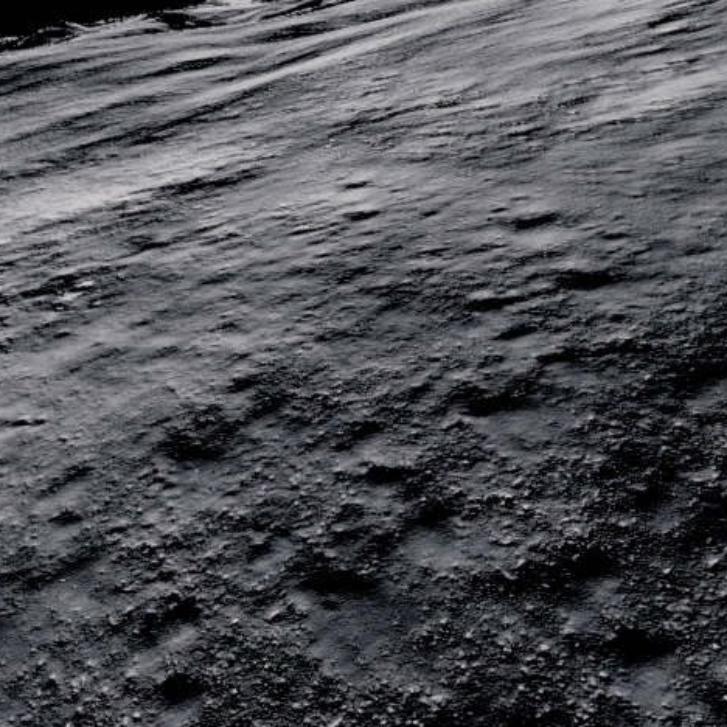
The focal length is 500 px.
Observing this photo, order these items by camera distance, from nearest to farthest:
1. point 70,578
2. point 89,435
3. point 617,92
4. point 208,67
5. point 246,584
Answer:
1. point 246,584
2. point 70,578
3. point 89,435
4. point 617,92
5. point 208,67

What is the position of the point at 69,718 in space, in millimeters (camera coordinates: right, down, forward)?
(-3910, 4711, 6433)

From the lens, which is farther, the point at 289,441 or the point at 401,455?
the point at 289,441

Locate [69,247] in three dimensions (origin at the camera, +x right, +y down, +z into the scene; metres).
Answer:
(-12.64, -4.95, 21.06)

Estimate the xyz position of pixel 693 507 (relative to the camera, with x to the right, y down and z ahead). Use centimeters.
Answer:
(454, 198, 694)

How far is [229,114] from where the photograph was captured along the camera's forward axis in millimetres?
35996

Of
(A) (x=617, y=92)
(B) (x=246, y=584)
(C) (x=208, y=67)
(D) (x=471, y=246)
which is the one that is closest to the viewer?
(B) (x=246, y=584)

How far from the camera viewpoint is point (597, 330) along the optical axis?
32.2 ft

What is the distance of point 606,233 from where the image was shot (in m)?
12.1

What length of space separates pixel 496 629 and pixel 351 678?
193 cm

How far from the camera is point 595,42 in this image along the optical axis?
2693cm

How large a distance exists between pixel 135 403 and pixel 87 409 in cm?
124

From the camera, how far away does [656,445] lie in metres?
7.76

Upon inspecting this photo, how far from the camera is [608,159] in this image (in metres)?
15.0

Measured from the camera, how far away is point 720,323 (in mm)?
9182

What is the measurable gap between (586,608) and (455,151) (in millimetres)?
16690

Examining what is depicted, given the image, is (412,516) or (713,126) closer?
(412,516)

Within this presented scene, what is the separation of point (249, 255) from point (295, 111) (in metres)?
20.0

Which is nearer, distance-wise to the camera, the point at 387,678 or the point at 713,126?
the point at 387,678

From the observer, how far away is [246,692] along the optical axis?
6322 millimetres

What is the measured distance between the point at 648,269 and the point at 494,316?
3372 millimetres

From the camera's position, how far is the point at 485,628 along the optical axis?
250 inches

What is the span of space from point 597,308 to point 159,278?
13126mm
